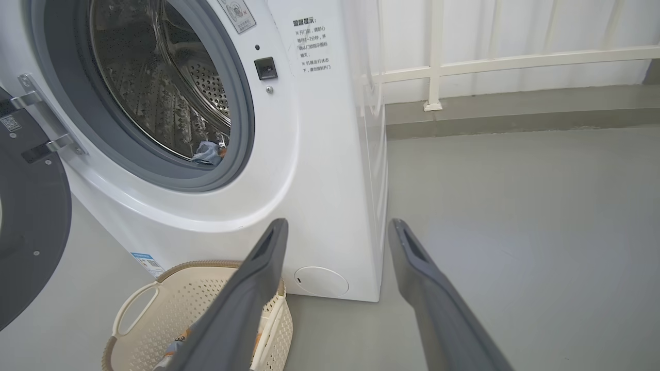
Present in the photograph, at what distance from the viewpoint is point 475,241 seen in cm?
59.5

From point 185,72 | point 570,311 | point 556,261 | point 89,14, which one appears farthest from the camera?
point 185,72

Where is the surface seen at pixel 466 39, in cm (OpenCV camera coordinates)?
(50.5, -53.4, 91.1)

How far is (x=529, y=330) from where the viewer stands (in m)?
0.425

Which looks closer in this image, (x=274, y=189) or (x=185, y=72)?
(x=274, y=189)

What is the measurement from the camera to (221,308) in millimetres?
62

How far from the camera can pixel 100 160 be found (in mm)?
433

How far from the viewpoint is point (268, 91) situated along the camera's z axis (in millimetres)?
293

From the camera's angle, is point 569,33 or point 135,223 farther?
point 569,33

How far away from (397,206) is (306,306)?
0.373 metres

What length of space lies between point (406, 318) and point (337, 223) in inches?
10.19

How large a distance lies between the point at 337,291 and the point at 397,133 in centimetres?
70.6

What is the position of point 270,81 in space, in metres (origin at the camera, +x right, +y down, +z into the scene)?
(-0.068, -0.118, 0.287)

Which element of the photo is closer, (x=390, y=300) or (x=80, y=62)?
(x=80, y=62)

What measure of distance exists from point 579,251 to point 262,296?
2.356 feet

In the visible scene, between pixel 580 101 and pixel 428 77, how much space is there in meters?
0.554

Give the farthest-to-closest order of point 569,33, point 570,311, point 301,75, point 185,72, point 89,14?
point 569,33, point 185,72, point 570,311, point 89,14, point 301,75

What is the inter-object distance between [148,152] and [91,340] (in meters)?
0.507

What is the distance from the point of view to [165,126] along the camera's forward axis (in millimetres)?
575

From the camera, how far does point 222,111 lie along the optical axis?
2.001 ft

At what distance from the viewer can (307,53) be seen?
244 millimetres

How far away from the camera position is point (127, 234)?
53.1 cm

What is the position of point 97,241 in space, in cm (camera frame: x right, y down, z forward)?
(-82.2, 20.1, 86.4)
